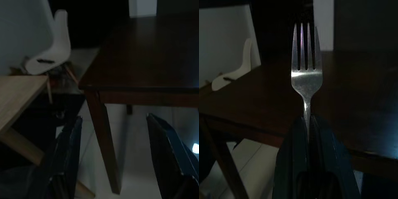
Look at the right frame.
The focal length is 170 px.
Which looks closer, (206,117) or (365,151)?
(365,151)

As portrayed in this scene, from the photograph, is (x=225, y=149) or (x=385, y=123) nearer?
(x=385, y=123)

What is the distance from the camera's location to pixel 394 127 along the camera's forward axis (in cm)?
31.3

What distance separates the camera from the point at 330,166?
0.07 metres

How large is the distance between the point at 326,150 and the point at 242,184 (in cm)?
75.1

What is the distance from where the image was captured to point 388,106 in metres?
0.37

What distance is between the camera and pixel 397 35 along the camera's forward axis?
41.73 inches

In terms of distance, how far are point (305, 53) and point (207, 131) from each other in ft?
1.50

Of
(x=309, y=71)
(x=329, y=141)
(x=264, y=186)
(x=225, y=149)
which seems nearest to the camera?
(x=329, y=141)

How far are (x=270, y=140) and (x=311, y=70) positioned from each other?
0.27 metres

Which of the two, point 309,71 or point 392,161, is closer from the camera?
point 309,71

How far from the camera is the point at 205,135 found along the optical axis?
48.8 cm

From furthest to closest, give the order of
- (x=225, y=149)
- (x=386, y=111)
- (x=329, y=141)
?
(x=225, y=149) → (x=386, y=111) → (x=329, y=141)

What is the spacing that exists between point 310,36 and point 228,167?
0.60 metres

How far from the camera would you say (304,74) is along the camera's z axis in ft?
0.39

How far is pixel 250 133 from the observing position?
1.222 feet

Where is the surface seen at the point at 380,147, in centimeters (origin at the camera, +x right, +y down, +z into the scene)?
(12.9, 7.6, 27.6)

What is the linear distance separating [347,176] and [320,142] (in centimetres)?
1.8

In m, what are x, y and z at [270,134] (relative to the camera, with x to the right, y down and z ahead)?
(-0.056, 0.070, 0.341)

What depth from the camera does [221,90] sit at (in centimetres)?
53.8

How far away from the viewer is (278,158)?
0.07 metres

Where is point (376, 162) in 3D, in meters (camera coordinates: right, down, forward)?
(0.121, 0.098, 0.270)

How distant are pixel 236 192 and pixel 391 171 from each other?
23.55 inches
